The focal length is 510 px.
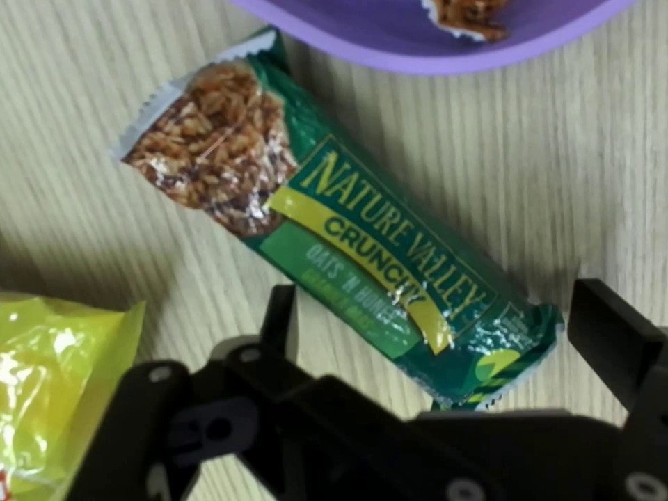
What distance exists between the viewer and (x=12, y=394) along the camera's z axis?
0.14 meters

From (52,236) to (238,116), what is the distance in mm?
83

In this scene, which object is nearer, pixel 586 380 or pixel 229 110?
pixel 229 110

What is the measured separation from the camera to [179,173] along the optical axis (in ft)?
0.45

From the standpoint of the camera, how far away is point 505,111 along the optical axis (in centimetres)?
14.2

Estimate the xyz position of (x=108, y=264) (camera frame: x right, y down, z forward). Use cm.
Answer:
(-7.5, 0.5, 16.9)

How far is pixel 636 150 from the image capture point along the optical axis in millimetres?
144

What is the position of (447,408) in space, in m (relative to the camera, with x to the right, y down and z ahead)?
(0.036, 0.050, 0.162)

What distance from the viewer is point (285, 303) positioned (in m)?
0.14

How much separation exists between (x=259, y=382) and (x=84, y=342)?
7.0cm

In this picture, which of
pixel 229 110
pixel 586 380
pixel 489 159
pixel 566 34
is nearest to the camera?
pixel 566 34

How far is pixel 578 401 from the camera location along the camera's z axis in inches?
7.16

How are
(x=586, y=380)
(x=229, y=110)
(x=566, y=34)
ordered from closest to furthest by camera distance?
(x=566, y=34)
(x=229, y=110)
(x=586, y=380)

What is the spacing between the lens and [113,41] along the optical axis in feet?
0.46

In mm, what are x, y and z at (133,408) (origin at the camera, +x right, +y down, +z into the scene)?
(-37, 29, 95)

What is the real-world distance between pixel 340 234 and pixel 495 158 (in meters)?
0.05

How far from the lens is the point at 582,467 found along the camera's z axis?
0.264 feet

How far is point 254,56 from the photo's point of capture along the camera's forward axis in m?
0.12

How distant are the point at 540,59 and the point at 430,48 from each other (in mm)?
42

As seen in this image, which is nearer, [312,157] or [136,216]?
[312,157]

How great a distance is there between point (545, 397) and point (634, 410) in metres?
0.10

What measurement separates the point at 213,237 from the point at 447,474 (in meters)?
0.11

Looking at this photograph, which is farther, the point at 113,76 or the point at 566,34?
the point at 113,76
